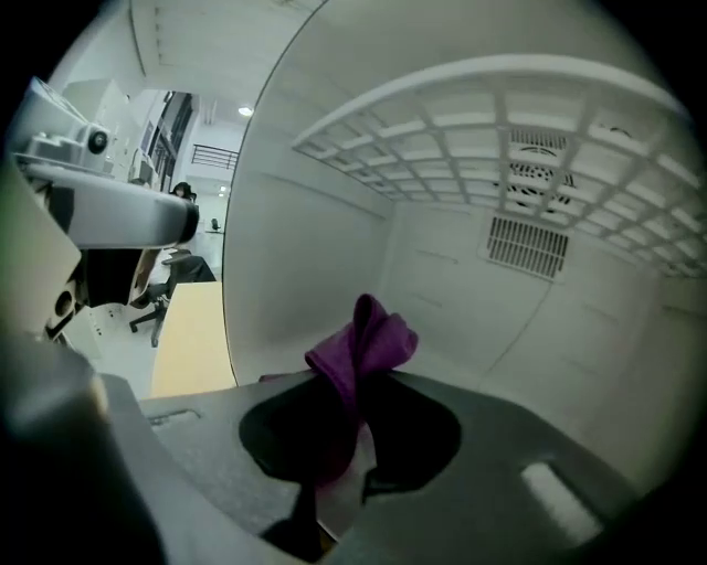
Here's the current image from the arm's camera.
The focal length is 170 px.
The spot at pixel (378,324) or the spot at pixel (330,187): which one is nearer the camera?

spot at pixel (378,324)

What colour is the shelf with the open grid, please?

White

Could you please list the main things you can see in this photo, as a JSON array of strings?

["cloth", "gripper", "wire-style shelf", "rectangular vent", "office chair", "ceiling light", "robot arm"]

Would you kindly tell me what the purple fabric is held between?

The gripper's dark fingers

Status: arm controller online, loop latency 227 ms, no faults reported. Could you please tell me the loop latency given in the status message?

The loop latency is 227 ms.

